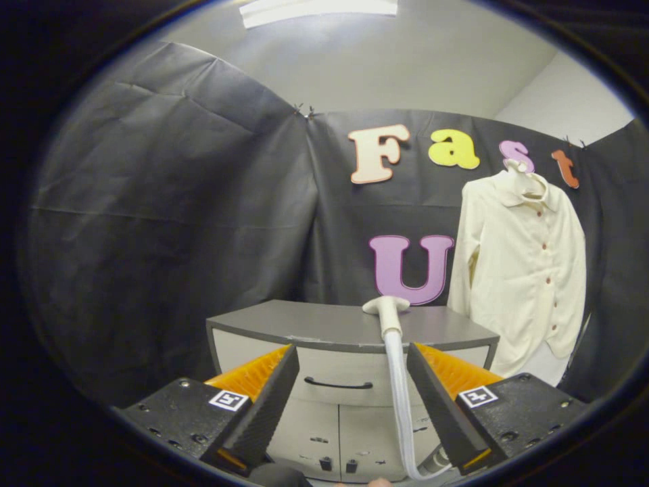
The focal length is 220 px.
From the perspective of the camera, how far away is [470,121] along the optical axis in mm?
795

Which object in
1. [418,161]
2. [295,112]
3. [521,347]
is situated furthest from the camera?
[295,112]

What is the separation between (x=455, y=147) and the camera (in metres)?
0.789

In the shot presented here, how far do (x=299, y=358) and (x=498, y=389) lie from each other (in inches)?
13.01

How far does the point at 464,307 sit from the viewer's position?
0.418m

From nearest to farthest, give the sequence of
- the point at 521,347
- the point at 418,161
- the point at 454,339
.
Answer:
the point at 454,339 < the point at 521,347 < the point at 418,161

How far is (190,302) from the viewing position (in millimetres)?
474

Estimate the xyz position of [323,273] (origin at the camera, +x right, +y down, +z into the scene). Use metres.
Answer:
(-0.005, 0.128, 0.821)

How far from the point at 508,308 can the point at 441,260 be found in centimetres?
40.2

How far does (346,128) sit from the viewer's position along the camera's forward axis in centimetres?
93.7

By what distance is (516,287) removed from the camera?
1.167 ft

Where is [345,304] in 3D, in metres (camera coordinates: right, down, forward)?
(0.076, 0.276, 0.839)

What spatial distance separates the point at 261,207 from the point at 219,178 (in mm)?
184

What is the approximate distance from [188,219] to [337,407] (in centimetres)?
57.3

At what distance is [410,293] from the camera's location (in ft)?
2.519

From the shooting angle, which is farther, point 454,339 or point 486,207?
point 486,207

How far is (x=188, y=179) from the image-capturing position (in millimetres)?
464

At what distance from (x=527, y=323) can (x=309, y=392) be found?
20.36 inches

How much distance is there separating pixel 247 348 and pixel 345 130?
3.433ft

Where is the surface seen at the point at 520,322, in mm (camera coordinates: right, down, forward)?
(443, 211, 328)

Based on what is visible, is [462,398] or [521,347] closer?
[462,398]

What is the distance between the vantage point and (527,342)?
0.304 meters

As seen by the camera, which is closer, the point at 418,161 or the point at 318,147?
the point at 418,161
